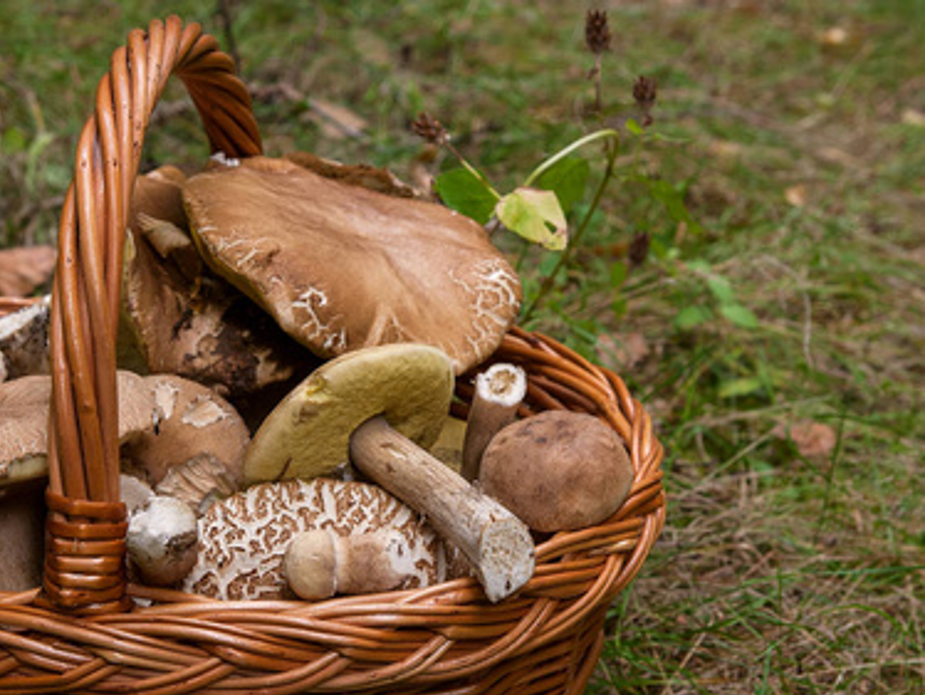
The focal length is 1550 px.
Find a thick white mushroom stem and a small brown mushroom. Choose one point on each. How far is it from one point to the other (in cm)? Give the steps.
Thick white mushroom stem: at (448, 505), depth ~ 61.2 cm
Small brown mushroom: at (392, 451), depth ~ 65.1 cm
Gap in the image plane ~ 2.9 cm
Depth gap = 65.1 - 61.2 = 3.9 cm
Distance = sqrt(gap in the image plane**2 + depth gap**2) = sqrt(2.9**2 + 3.9**2) = 4.9 cm
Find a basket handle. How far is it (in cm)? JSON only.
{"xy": [100, 290], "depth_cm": 56.3}
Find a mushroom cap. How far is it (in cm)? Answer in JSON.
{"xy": [352, 260], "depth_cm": 69.1}
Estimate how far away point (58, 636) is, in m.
0.553
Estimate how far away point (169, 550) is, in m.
0.580
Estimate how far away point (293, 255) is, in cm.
67.2
